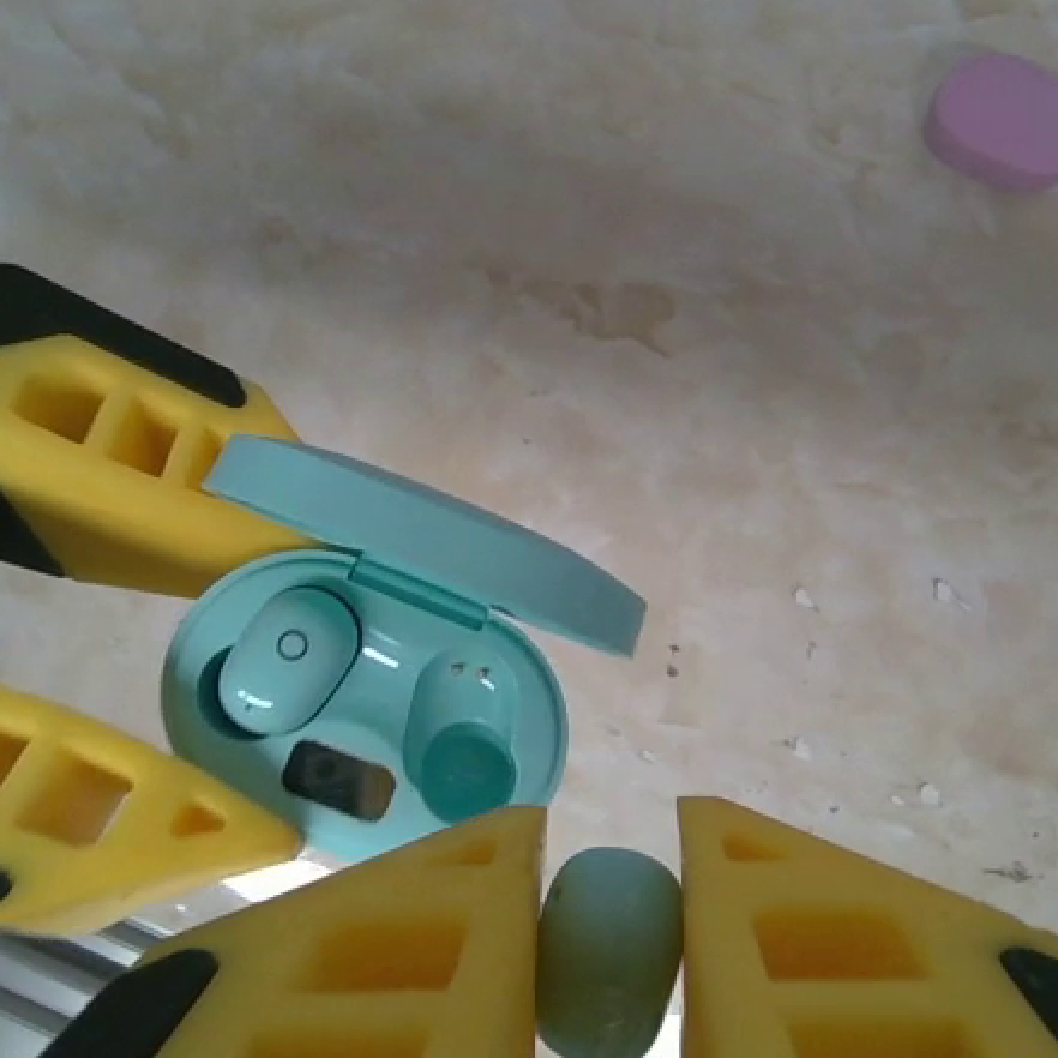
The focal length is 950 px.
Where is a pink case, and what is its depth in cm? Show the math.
Location: (1013, 118)
Opposite edges: (983, 180), (1040, 66)
Size in the image = sqrt((1040 - 983)**2 + (180 - 66)**2) = 127 px
Actual size ~ 4.6 cm
Depth = focal length * actual size / size in the image = 950 * 4.6 / 127 = 34.4 cm
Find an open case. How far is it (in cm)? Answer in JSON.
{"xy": [365, 711], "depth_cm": 13.5}
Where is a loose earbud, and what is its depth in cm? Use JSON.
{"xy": [610, 956], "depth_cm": 8.2}
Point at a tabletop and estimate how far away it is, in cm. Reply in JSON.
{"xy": [845, 507], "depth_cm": 35.4}
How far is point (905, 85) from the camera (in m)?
0.38
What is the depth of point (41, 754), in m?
0.12
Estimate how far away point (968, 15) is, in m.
0.38
